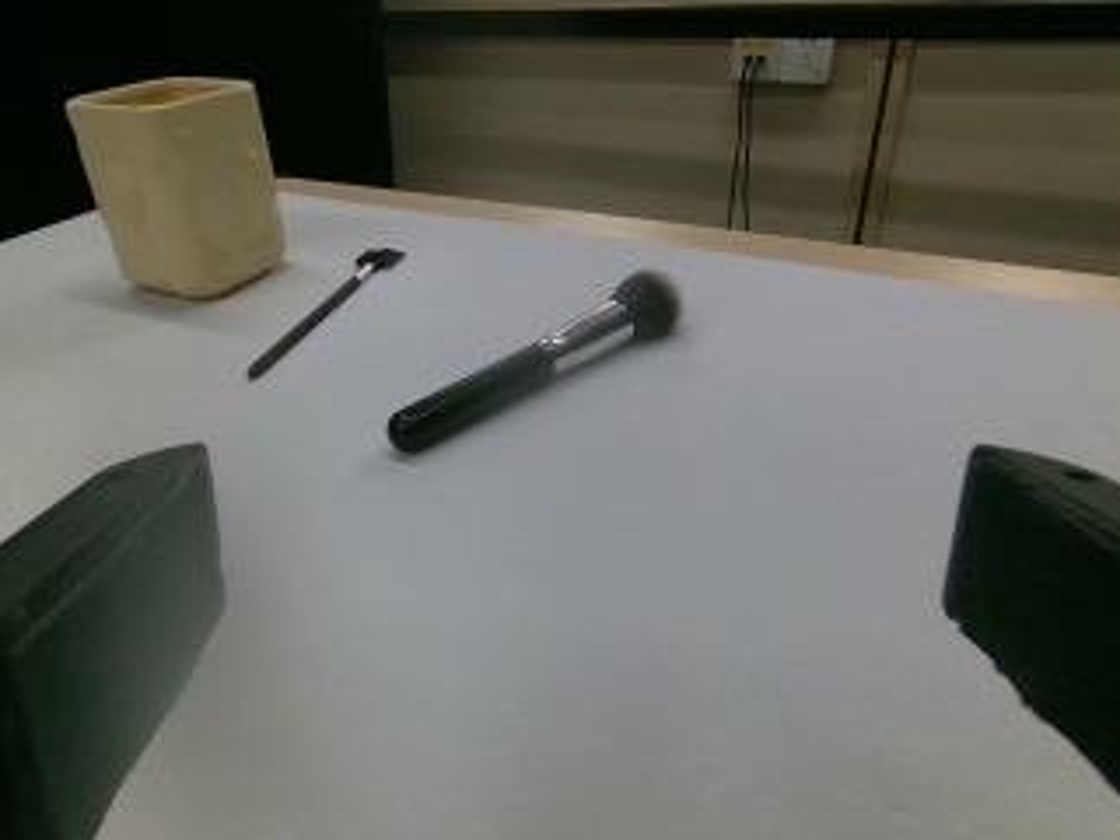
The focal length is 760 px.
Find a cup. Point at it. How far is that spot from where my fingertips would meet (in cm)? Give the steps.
Where the fingertips would meet: at (572, 477), depth ≈ 11.2 cm
Cup: at (173, 138), depth ≈ 38.9 cm
Ahead = object depth - fingertip depth = 38.9 - 11.2 = 27.7 cm
Right of the fingertips ≈ -18.3 cm
Down from the fingertips ≈ -15.4 cm
Distance = sqrt(ahead^2 + right^2 + down^2) = sqrt(27.7^2 + (-18.3)^2 + (-15.4)^2) = 36.6 cm
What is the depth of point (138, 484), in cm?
7.6
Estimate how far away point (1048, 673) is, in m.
0.08
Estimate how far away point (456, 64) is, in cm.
163.7
